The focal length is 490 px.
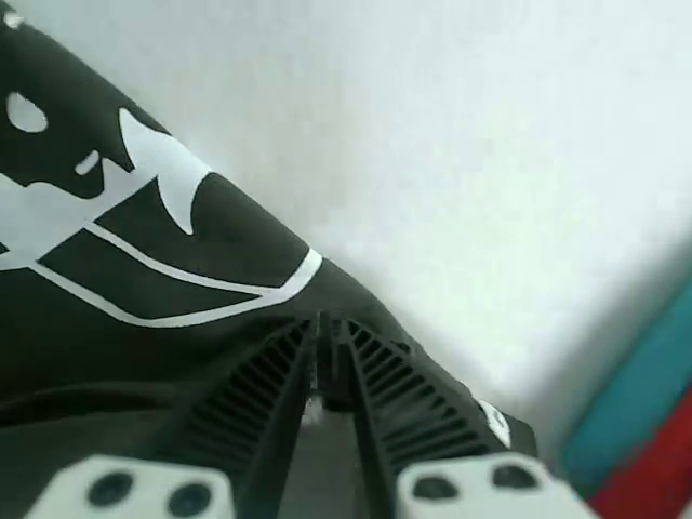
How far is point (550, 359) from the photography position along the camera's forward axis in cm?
15.8

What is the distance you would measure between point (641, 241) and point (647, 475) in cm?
6.7

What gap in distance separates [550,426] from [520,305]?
0.047 m

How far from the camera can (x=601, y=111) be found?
0.448 ft

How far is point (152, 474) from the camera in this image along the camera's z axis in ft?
0.237

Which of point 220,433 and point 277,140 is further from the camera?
point 277,140

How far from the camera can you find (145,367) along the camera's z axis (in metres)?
0.139

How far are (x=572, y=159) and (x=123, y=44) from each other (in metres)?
0.124

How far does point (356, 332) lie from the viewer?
123 millimetres

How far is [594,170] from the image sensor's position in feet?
0.463

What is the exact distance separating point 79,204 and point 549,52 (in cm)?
13.1

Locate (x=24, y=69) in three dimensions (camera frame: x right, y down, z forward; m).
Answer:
(-0.082, -0.047, 0.119)

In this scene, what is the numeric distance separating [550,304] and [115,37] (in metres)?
0.143

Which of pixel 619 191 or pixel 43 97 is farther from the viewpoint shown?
pixel 619 191

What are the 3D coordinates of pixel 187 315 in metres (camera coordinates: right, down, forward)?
(-0.047, 0.015, 0.137)

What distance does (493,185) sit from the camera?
0.141 metres

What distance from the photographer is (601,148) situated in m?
0.140

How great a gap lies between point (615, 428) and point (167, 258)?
143 millimetres

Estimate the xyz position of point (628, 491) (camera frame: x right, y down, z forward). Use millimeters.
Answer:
(77, 65, 138)

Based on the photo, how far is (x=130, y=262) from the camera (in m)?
0.133

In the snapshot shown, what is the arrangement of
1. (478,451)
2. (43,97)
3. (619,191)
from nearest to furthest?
(478,451), (43,97), (619,191)

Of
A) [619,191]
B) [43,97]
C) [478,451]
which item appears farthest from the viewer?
[619,191]

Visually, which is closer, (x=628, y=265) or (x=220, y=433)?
(x=220, y=433)
